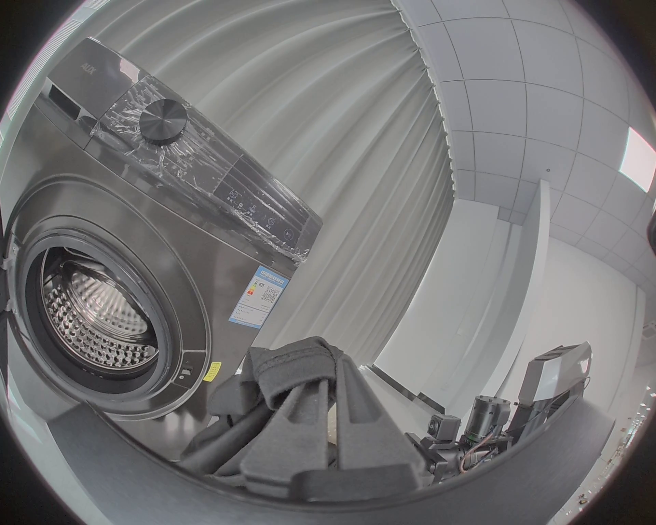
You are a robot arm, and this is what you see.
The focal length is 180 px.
Weighing the point at (392, 325) against the point at (392, 196) for camera distance, the nearer is the point at (392, 196).
From the camera's viewpoint, the closer of the point at (392, 258) and the point at (194, 140) is the point at (194, 140).
From the point at (406, 250) to the point at (392, 325) it is 1.1 meters.
Checking the point at (317, 205) against the point at (462, 383), the farther from the camera turns out to be the point at (462, 383).
The distance between the lens and the point at (406, 250) is 1.6 meters.
